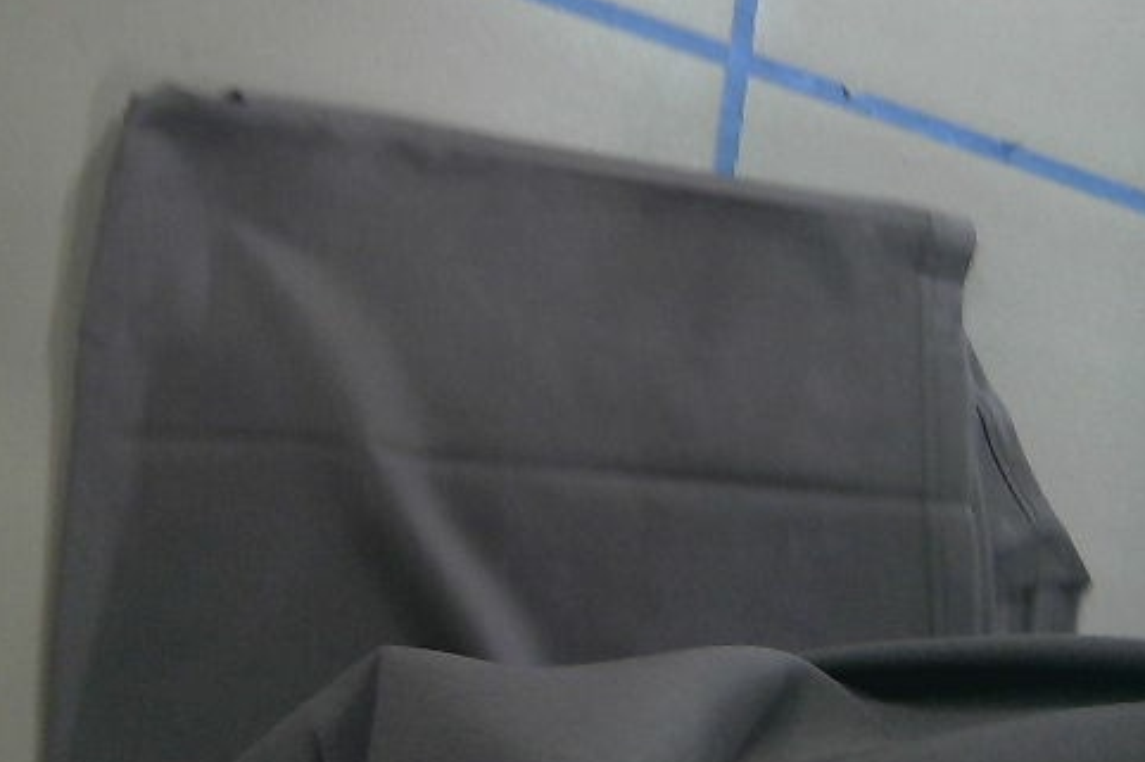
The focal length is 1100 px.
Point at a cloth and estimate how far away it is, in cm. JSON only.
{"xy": [426, 385], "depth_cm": 36.7}
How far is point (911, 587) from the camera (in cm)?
40.8
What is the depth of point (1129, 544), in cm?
44.5
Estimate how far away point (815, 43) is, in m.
0.449
